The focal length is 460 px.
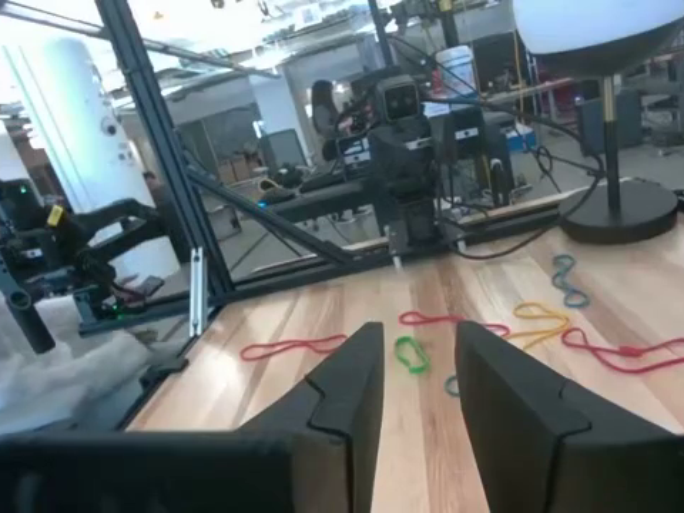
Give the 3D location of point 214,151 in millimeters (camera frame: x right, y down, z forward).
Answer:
(-1221, -1012, 4582)

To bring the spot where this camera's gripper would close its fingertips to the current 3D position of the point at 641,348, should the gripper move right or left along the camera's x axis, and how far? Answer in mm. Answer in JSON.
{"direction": "right", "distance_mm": 238}

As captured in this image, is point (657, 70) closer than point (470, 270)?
No

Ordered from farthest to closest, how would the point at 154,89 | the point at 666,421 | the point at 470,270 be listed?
1. the point at 154,89
2. the point at 470,270
3. the point at 666,421

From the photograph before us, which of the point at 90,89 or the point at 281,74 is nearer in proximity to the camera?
the point at 90,89

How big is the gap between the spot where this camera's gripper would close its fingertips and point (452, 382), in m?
0.33

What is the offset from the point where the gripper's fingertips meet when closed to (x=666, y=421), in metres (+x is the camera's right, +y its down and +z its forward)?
(0.203, 0.093, 0.189)

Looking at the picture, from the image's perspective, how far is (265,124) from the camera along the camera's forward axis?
4612 mm

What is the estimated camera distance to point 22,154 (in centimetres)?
446.3

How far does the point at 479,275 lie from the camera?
616 mm

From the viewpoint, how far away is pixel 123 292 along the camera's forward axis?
0.90 meters

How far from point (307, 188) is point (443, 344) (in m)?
0.94

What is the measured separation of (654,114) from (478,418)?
16.004 ft

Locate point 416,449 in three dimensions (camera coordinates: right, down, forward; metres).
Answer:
(0.058, 0.147, 0.349)

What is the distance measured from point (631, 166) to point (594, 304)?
12.988 feet

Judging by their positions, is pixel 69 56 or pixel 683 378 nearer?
pixel 683 378

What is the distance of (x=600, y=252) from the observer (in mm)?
571

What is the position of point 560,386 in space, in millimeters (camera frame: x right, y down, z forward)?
(35, 21, 70)

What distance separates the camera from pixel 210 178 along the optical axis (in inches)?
29.91

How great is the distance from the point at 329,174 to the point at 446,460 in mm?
1114

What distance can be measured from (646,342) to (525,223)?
1.189ft

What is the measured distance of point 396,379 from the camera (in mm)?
444

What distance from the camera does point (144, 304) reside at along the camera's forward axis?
877 mm

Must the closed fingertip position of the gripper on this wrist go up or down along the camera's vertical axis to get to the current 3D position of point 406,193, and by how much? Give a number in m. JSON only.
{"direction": "up", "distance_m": 0.119}

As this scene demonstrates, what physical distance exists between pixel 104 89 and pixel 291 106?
1.60 meters

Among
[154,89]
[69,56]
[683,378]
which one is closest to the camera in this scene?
[683,378]

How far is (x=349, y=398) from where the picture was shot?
0.224 ft
